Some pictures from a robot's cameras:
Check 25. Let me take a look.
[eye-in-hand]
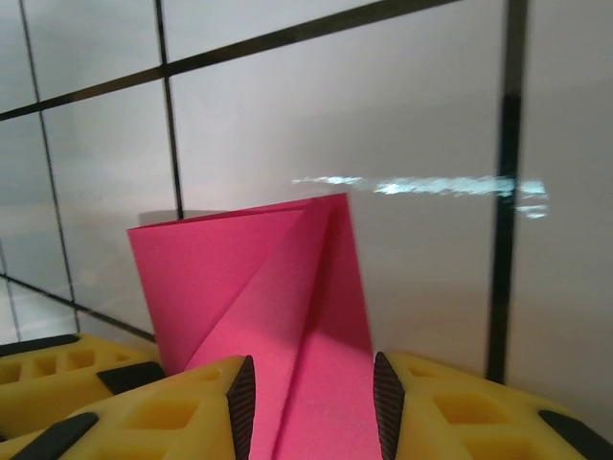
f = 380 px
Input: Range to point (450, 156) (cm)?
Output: 7.5 cm
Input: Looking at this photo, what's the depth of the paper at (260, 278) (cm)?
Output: 11.2 cm
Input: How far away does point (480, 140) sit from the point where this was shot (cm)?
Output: 7.2 cm
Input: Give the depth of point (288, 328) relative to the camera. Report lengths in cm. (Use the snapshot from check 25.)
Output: 10.9 cm
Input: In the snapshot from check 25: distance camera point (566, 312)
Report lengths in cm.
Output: 6.9 cm
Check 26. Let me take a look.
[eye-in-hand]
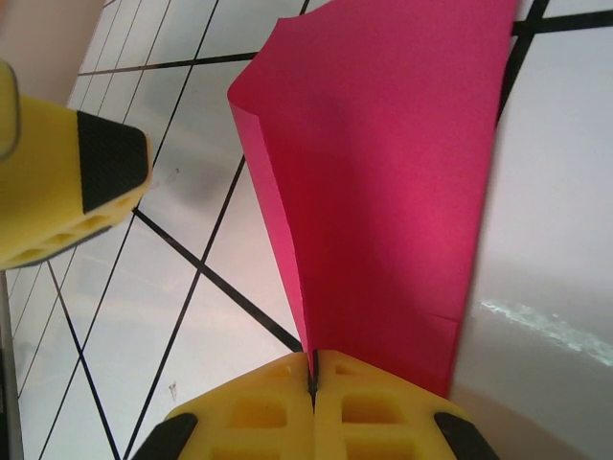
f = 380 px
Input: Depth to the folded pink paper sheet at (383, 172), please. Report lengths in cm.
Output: 10.6 cm
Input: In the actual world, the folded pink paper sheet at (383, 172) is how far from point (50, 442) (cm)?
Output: 27.9 cm
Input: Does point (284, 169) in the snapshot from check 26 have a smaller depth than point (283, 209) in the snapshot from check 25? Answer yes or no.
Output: No
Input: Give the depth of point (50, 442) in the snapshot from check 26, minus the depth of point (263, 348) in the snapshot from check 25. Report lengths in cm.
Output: 12.8 cm
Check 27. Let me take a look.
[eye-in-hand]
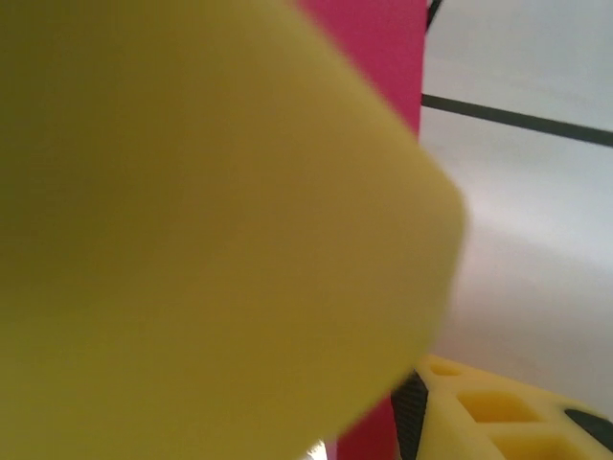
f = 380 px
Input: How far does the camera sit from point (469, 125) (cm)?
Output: 10.9 cm
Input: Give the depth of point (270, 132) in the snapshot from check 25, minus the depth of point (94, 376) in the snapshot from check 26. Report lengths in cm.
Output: -12.0 cm
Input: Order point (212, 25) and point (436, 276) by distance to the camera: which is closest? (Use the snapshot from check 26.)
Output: Point (436, 276)
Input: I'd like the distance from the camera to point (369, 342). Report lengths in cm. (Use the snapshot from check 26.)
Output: 9.7 cm
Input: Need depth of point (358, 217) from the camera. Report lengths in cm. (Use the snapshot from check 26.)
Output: 10.8 cm
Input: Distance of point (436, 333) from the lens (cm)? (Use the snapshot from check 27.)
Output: 10.1 cm
